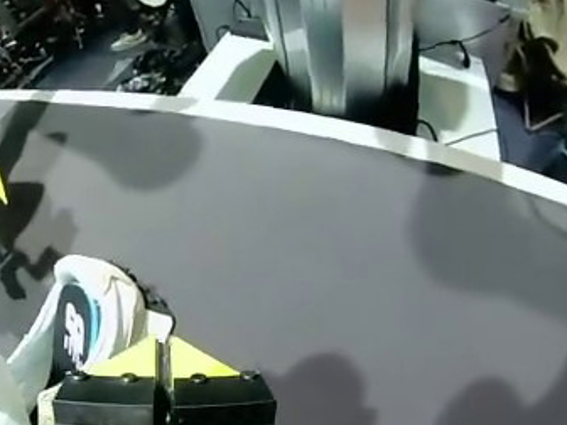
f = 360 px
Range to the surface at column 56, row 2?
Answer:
The surface at column 56, row 2 sits about 79.7 in away.
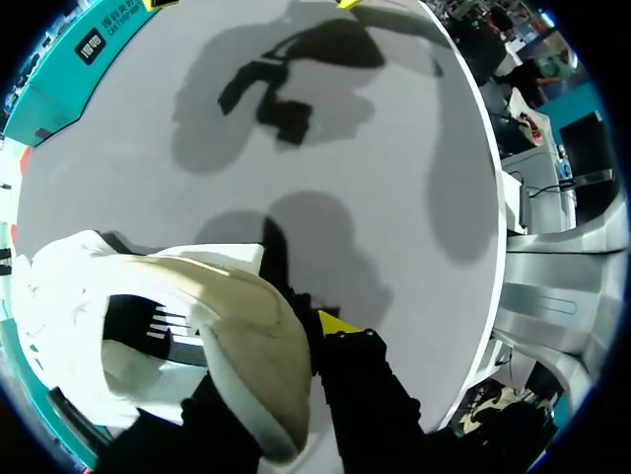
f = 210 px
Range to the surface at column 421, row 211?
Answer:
The surface at column 421, row 211 sits about 6.8 in away.
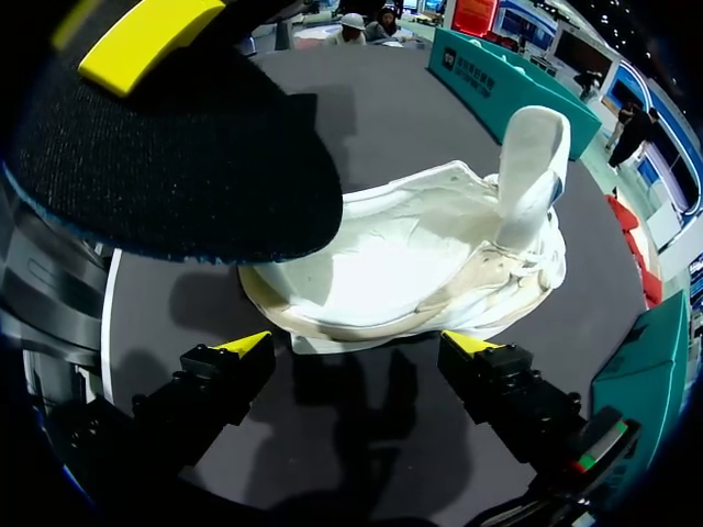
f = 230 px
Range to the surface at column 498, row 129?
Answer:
The surface at column 498, row 129 sits about 12.3 in away.
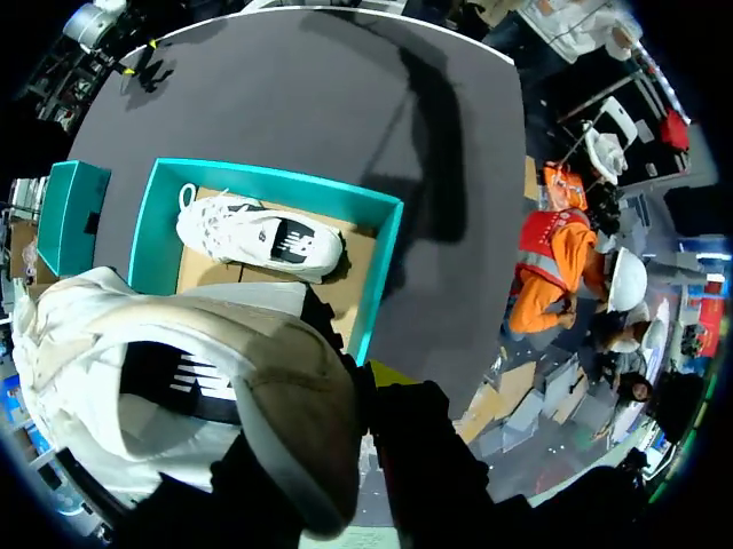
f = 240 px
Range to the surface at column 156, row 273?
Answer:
The surface at column 156, row 273 sits about 12.3 in away.
